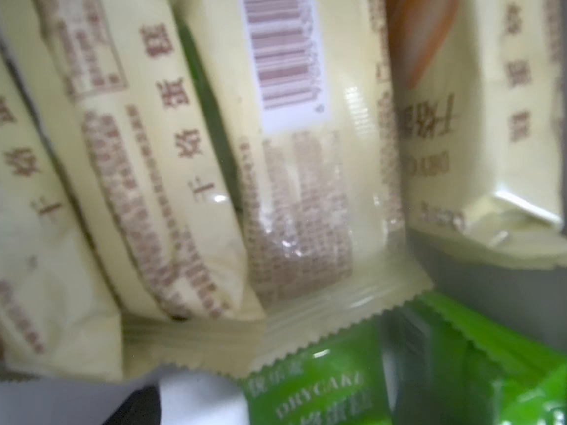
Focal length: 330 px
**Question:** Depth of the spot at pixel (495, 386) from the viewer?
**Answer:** The camera is 68 millimetres from the spot at pixel (495, 386).

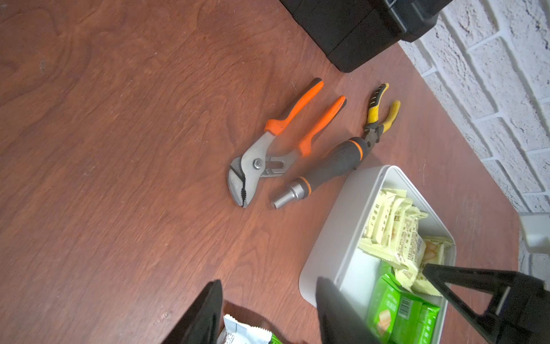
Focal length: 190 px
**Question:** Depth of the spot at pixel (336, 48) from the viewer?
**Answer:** The camera is 269 millimetres from the spot at pixel (336, 48).

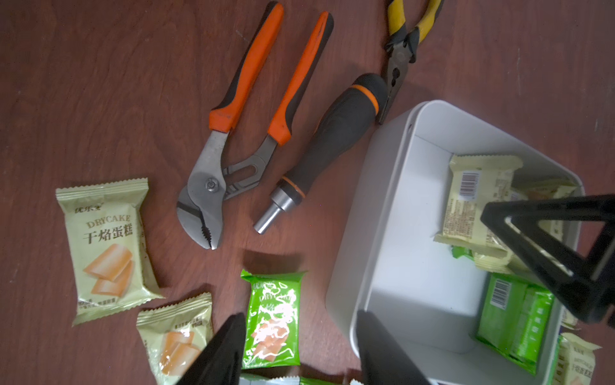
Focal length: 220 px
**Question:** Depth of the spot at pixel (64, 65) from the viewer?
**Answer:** The camera is 154 millimetres from the spot at pixel (64, 65).

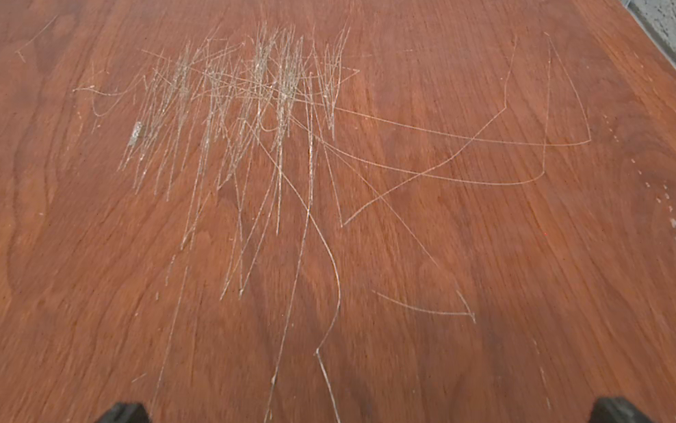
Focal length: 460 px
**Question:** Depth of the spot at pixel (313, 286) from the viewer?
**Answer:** The camera is 198 millimetres from the spot at pixel (313, 286).

